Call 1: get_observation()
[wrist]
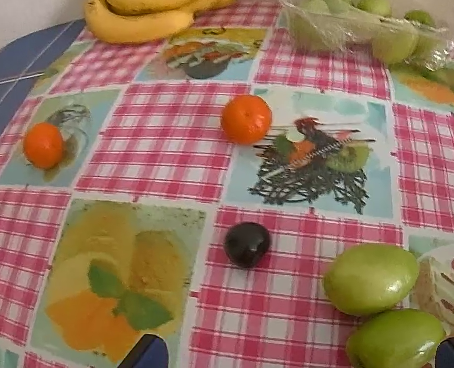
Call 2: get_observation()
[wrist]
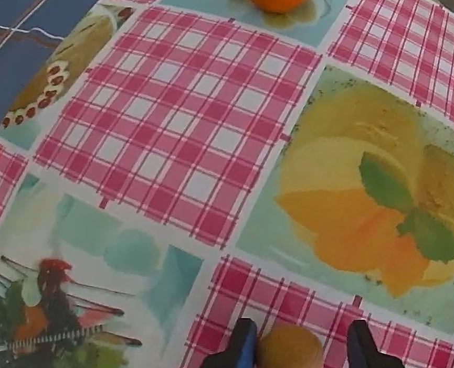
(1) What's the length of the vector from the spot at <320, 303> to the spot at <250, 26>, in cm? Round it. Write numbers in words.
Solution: sixteen centimetres
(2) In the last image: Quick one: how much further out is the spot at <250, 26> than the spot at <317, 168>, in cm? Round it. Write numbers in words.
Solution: four centimetres
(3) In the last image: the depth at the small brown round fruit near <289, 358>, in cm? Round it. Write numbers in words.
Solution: ten centimetres
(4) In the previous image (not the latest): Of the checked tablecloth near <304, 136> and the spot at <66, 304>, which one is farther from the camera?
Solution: the checked tablecloth near <304, 136>
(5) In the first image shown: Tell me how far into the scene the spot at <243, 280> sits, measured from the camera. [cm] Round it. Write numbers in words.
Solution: eighteen centimetres
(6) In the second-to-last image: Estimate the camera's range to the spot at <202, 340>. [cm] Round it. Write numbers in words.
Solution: seventeen centimetres
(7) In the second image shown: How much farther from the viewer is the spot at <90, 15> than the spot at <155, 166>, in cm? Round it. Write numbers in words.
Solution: five centimetres
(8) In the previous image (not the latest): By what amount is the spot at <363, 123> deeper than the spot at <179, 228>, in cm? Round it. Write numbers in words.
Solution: three centimetres
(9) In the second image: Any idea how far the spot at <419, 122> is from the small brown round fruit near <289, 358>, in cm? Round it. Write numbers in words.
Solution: fourteen centimetres
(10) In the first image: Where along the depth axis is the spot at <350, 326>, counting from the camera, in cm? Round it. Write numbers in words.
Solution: sixteen centimetres
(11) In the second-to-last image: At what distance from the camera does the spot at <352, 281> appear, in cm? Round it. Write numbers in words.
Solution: fourteen centimetres
